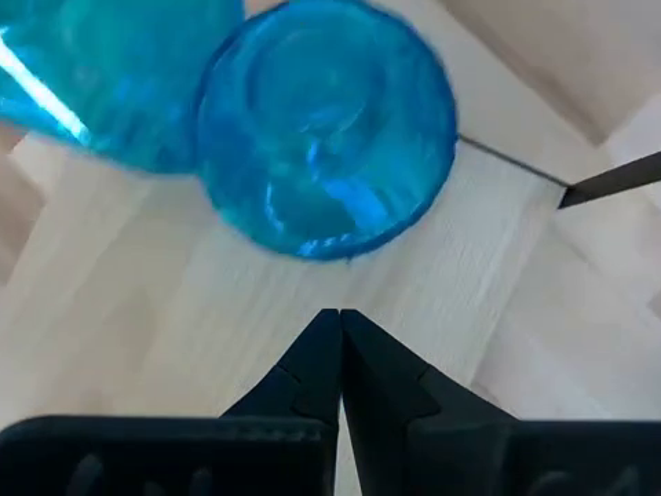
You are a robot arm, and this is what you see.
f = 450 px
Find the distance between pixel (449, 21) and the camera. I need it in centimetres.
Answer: 23.4 cm
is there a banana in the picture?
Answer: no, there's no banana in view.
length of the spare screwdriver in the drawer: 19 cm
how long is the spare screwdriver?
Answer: 19 cm
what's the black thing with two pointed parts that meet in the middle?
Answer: it's the gripper, with its two fingers closed together.
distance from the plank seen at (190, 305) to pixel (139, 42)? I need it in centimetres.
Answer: 11.2 cm
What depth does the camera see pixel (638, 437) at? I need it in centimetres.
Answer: 3.7 cm
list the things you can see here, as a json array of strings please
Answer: ["round translucent blue object", "shiny teal object", "pale wooden surface", "black gripper", "thin dark strip"]
